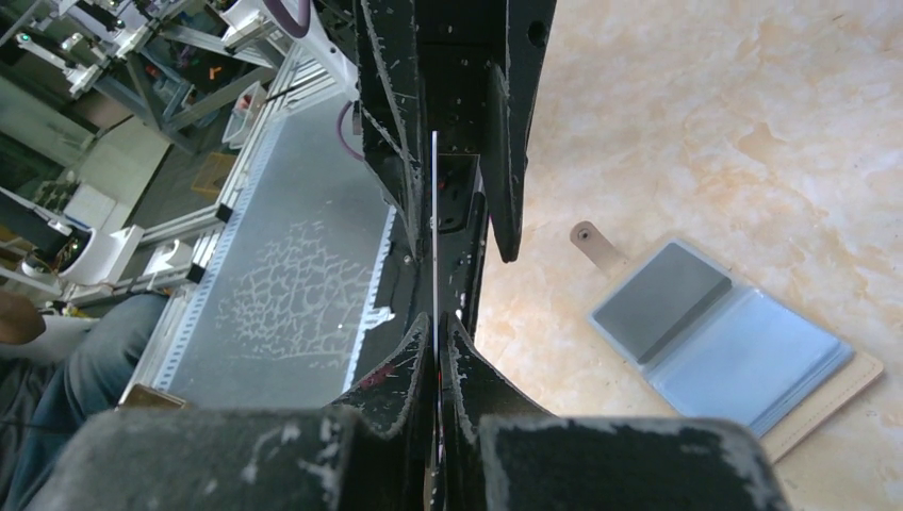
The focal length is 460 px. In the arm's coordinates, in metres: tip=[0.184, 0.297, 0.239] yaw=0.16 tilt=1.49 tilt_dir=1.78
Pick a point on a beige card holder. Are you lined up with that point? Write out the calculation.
Beige card holder: at (860, 372)
Spot straight below the gripper: (610, 456)
Error right in the image ~ 0.150 m
Error up in the image ~ 0.026 m
Image right, in the arm's axes = (cos(yaw), sin(yaw)) = (cos(0.16), sin(0.16)) = (0.987, 0.159)
Image up, in the arm's axes = (-sin(yaw), cos(yaw)) = (-0.159, 0.987)
Move = error right * image right + error up * image up = 0.150 * (0.987, 0.159) + 0.026 * (-0.159, 0.987) = (0.144, 0.050) m
Goal = tip + move = (0.184, 0.297) + (0.144, 0.050) = (0.328, 0.347) m
Distance to move = sqrt(0.144**2 + 0.050**2) = 0.152 m
Lined up (within 0.02 m)? 0.152 >= 0.02, so no
